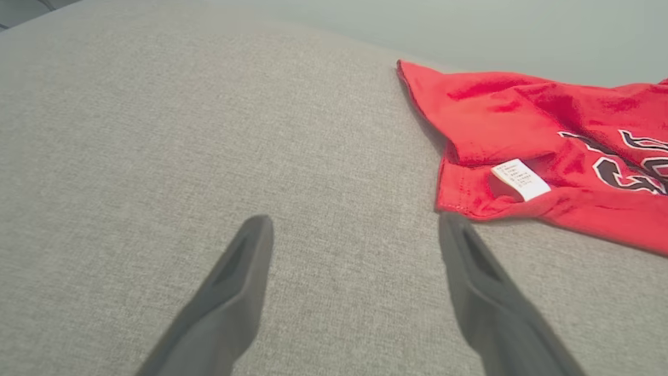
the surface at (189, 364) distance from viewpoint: 0.069 meters
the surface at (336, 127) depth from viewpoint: 0.294 meters
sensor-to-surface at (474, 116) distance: 0.323 meters
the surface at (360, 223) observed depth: 0.233 meters
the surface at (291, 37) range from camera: 0.416 meters
